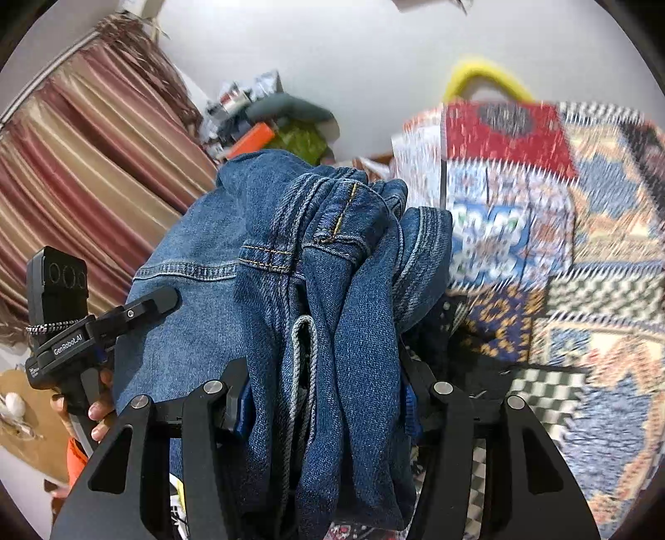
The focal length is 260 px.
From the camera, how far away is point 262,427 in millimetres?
69

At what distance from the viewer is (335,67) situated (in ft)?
3.179

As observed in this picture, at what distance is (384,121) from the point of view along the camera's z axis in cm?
114.8

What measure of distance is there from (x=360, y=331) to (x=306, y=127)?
4.824ft

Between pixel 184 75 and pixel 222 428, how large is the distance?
7.104 feet

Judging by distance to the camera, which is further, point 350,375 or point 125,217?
point 125,217

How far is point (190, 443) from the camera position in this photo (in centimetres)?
4.9

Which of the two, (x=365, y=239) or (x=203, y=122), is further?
(x=203, y=122)

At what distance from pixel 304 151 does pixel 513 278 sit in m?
1.284

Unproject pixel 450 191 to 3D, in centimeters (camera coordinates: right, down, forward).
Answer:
(16.9, -11.1, 29.9)

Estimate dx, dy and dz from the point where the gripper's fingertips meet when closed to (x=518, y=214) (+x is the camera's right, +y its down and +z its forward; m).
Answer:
(0.246, -0.114, 0.121)

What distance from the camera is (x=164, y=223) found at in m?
1.277

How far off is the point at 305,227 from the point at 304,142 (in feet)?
4.539

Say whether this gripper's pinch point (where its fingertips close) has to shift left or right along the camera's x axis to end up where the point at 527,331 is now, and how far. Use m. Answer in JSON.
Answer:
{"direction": "right", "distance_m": 0.199}

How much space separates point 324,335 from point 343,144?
157.0 centimetres

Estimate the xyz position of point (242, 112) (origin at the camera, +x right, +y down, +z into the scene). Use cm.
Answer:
(-42.7, -84.4, 109.0)

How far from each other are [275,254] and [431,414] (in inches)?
3.18

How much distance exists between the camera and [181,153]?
1261 mm

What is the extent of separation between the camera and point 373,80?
3.134 feet

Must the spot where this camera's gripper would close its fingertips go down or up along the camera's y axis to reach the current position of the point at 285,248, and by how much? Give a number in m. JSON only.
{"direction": "up", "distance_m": 0.047}

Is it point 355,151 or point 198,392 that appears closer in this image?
point 198,392

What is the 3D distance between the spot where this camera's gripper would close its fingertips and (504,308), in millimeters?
220

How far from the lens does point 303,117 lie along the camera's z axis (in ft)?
3.920

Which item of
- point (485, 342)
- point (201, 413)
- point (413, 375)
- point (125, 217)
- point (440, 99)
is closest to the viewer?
point (201, 413)

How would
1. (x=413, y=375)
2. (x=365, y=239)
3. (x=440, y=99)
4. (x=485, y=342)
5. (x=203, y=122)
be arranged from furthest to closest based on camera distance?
(x=203, y=122) → (x=440, y=99) → (x=485, y=342) → (x=365, y=239) → (x=413, y=375)

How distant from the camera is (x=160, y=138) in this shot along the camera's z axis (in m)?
1.165

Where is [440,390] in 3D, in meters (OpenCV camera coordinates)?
(0.037, 0.037, 0.070)
